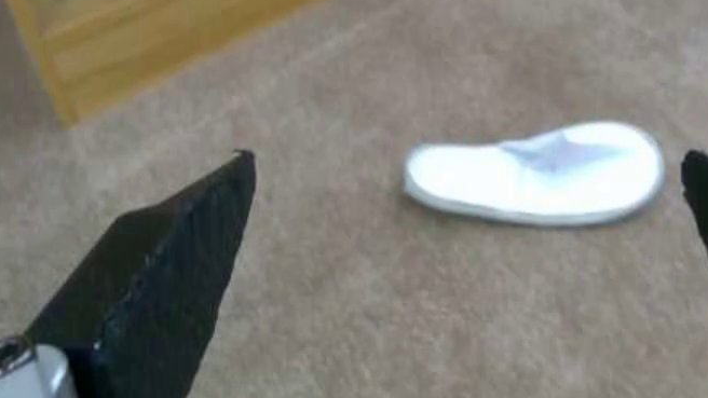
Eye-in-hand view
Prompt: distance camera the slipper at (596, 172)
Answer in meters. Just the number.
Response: 0.524

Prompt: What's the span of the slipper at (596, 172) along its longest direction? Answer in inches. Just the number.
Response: 10.0

